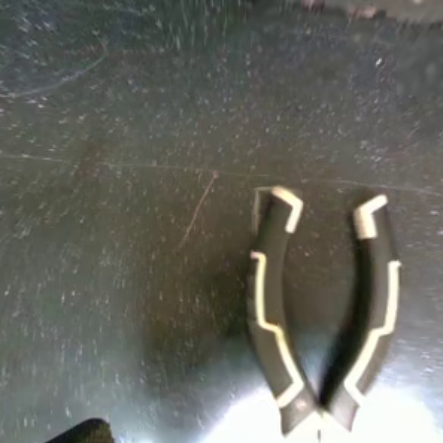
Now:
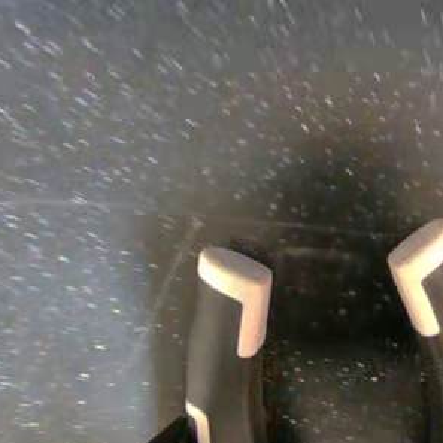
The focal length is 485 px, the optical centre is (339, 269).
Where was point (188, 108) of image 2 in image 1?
[210, 121]
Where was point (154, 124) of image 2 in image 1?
[193, 128]
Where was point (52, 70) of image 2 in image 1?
[144, 103]
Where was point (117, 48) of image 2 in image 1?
[176, 93]
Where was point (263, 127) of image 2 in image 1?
[246, 130]
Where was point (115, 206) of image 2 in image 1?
[173, 167]
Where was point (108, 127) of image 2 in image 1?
[170, 130]
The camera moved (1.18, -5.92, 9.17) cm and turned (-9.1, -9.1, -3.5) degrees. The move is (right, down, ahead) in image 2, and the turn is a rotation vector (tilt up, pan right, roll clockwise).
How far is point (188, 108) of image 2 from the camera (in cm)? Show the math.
Match in image 1: (210, 121)
Lens distortion: small
Without the rotation = (210, 121) rotated by (9.1, 9.1, 3.5) degrees = (296, 32)
Shift in x = 296 - 188 = 108 px
Pixels from centre = 296 - 339 = -43 px
Depth = (focal length * move right - pixels from centre * move ahead) / shift = (485 * 1.18 - (-43) * 9.17) / 108 = (572.3 - (-394.31)) / 108 = 966.61 / 108 = 9.0 cm
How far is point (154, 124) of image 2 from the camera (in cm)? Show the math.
Match in image 1: (193, 128)
Lens distortion: small
Without the rotation = (193, 128) rotated by (9.1, 9.1, 3.5) degrees = (279, 39)
Shift in x = 279 - 154 = 125 px
Pixels from centre = 279 - 339 = -60 px
Depth = (focal length * move right - pixels from centre * move ahead) / shift = (485 * 1.18 - (-60) * 9.17) / 125 = (572.3 - (-550.2)) / 125 = 1122.5 / 125 = 9.0 cm
